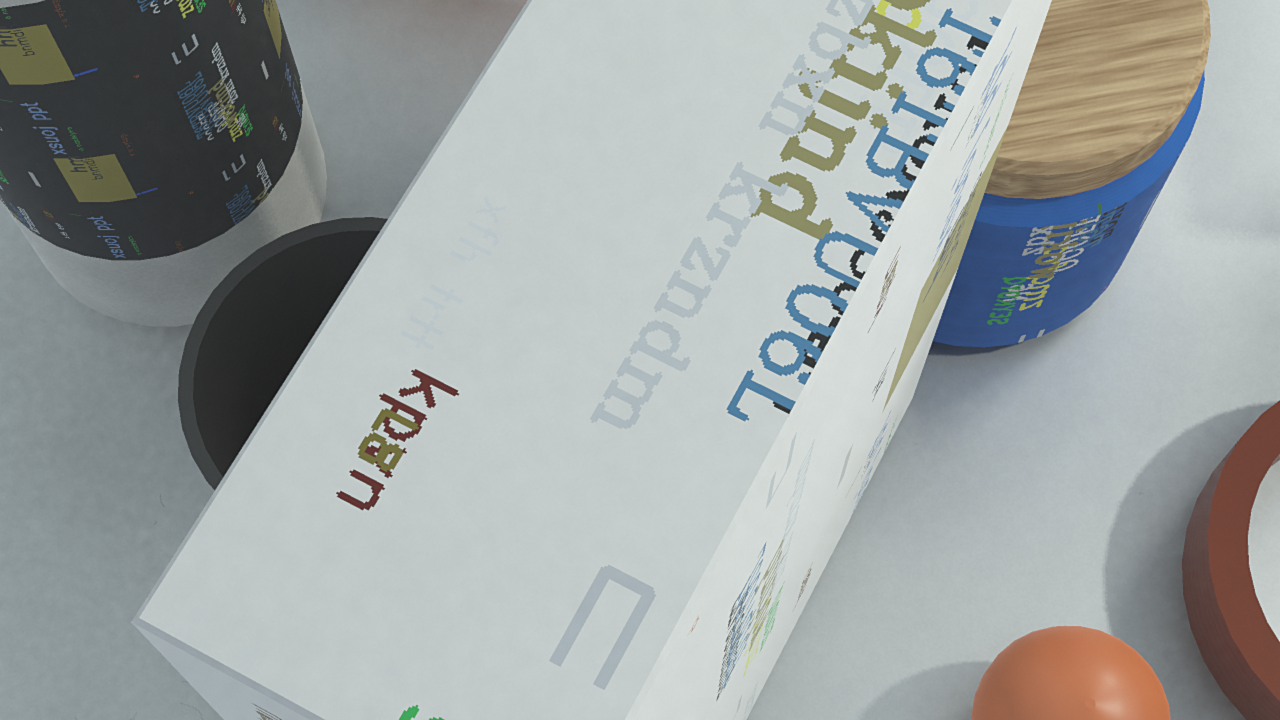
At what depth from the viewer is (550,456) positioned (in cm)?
25.1

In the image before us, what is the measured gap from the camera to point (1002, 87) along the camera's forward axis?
316mm

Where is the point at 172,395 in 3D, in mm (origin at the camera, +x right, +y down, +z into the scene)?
(-114, 9, 500)

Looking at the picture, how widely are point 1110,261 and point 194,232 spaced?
210 millimetres

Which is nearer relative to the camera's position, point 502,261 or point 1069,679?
point 502,261

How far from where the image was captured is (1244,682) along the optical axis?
45.8cm

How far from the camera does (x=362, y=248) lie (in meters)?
0.42

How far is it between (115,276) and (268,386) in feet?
0.20

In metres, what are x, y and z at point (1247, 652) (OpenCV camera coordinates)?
(0.134, 0.064, 0.452)

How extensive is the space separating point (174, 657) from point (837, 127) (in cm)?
10.8

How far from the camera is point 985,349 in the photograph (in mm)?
504

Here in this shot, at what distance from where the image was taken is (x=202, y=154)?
17.27 inches

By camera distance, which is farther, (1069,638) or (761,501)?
(1069,638)

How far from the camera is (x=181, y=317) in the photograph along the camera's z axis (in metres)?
0.50

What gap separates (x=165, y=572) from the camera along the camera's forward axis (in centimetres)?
24.6

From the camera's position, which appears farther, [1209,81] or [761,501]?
[1209,81]

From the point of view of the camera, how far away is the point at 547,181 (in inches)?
10.42

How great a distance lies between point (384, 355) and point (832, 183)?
6.2cm

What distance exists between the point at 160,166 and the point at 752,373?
8.51 inches

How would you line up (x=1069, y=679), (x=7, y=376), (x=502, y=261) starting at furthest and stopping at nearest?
(x=7, y=376) > (x=1069, y=679) > (x=502, y=261)

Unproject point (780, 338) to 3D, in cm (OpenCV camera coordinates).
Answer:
(1.8, -0.3, 25.7)

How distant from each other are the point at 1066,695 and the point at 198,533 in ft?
0.78

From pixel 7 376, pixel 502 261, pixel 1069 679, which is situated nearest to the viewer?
pixel 502 261
